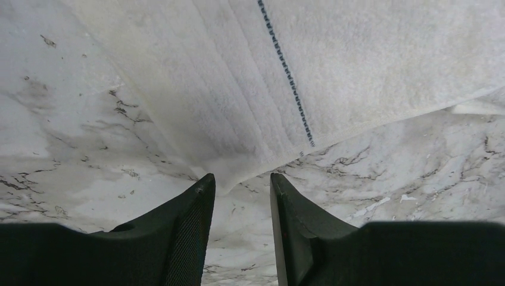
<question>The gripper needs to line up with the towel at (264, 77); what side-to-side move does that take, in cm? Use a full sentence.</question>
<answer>The left/right displacement of the towel at (264, 77) relative to the tool tip is 1.3 centimeters to the right.</answer>
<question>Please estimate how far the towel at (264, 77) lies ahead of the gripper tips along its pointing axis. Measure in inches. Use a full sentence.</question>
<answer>The gripper's remaining advance to be level with the towel at (264, 77) is 1.7 inches.</answer>
